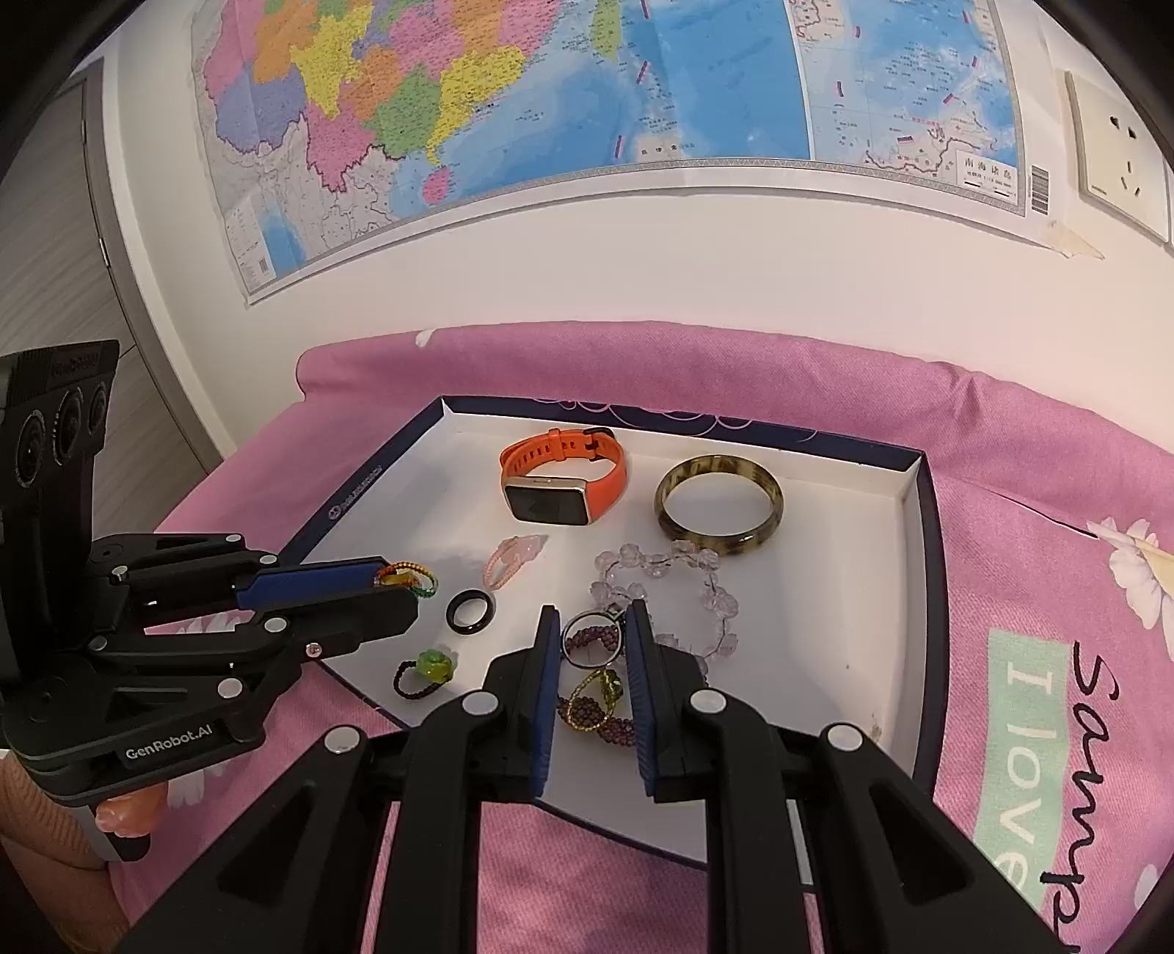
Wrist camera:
**Let's figure out how wide the orange smartwatch is. [centimeters] Leave out the unit.**
6.2

**which one is more distant the pink bedspread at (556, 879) or the orange smartwatch**
orange smartwatch

